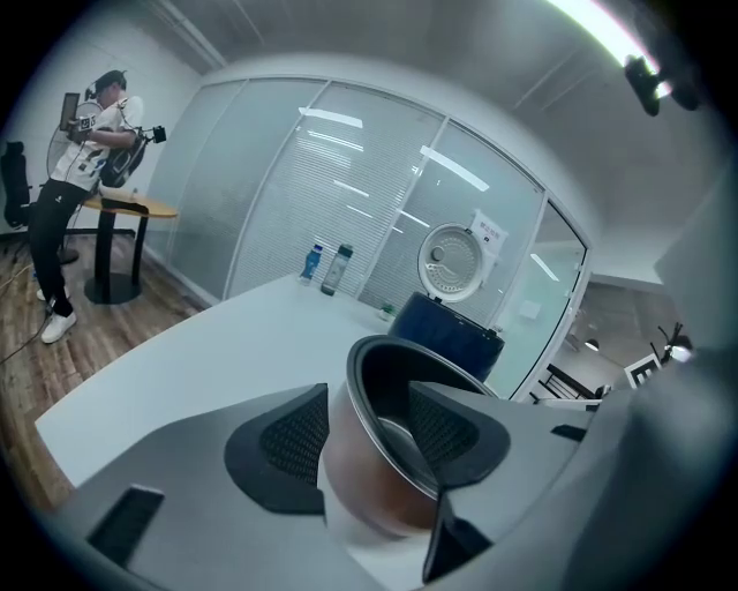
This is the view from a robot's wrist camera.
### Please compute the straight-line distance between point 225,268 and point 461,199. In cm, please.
They're about 204.7 cm apart.

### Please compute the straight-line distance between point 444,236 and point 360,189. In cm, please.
They're about 89.4 cm apart.

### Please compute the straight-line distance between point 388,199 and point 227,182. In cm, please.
They're about 143.5 cm apart.

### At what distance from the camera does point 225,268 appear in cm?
About 129.9 cm from the camera.

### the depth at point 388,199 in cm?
The depth is 114.5 cm.

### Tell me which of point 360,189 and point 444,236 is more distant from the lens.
Point 360,189, it's more distant.

